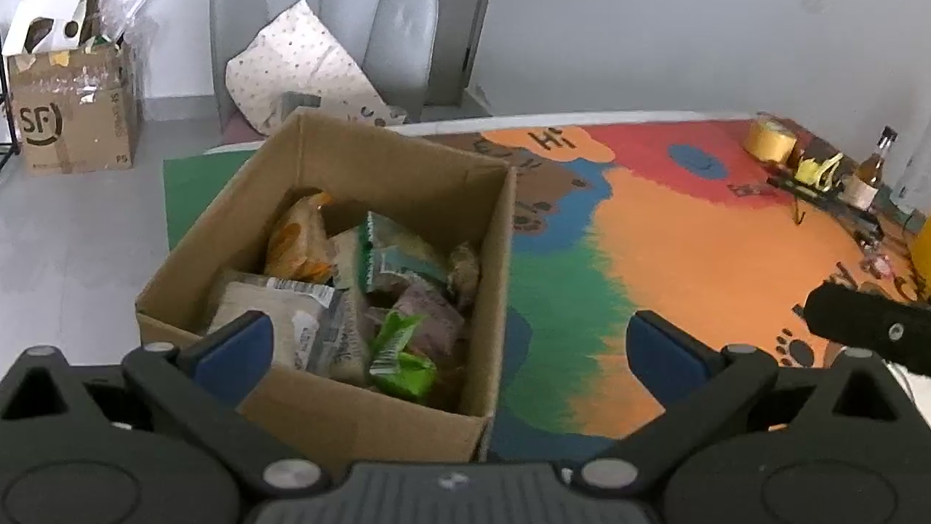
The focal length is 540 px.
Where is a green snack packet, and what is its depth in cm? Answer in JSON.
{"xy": [402, 374], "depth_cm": 23.1}
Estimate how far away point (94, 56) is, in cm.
132.1
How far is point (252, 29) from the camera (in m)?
0.970
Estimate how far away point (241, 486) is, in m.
0.058
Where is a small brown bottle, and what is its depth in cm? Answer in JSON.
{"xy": [862, 187], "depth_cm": 66.6}
